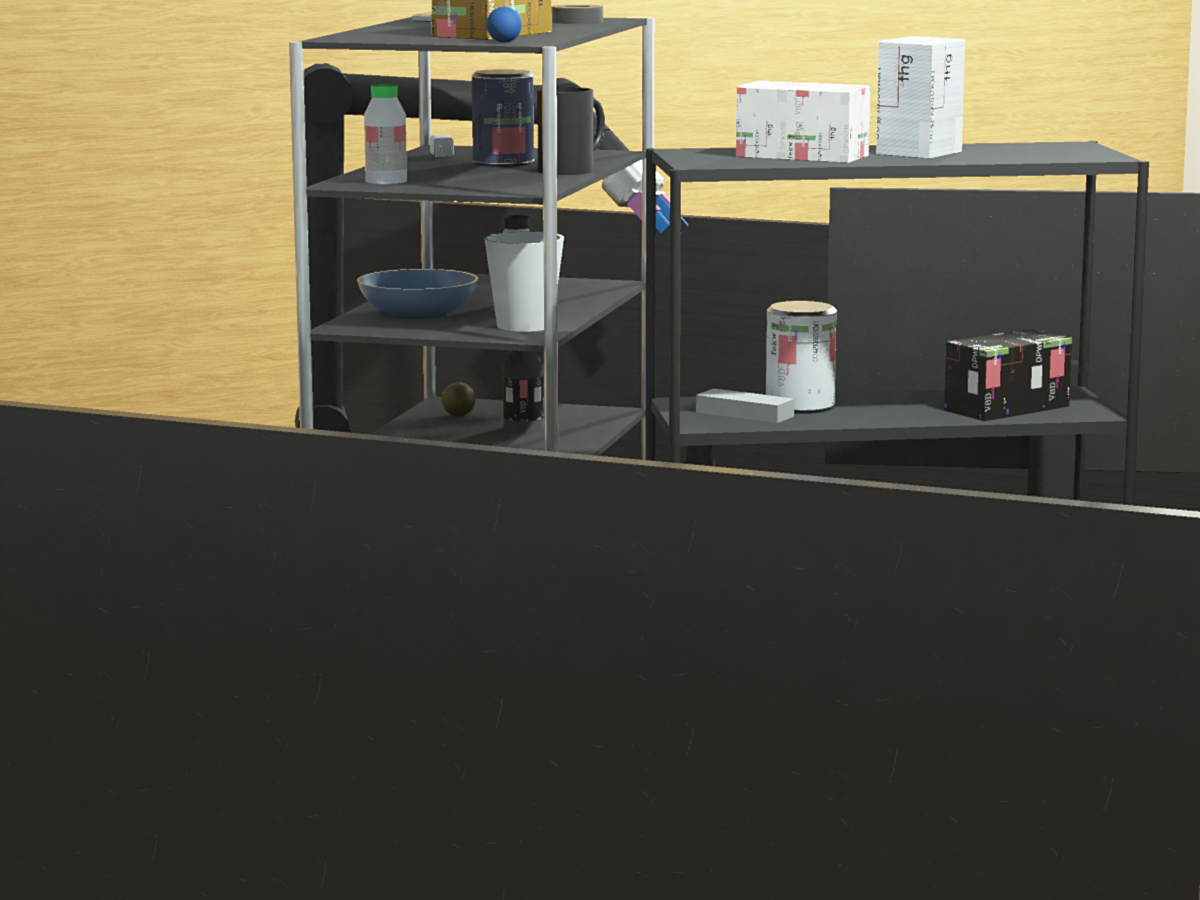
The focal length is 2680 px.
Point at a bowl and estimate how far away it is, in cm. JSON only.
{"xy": [417, 291], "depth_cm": 308.0}
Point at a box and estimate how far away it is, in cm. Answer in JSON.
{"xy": [802, 121], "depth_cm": 276.2}
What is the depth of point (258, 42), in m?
5.634
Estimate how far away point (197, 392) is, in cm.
573.7
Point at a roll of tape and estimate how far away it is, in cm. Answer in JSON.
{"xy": [577, 14], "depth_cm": 320.4}
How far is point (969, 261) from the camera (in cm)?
315.5
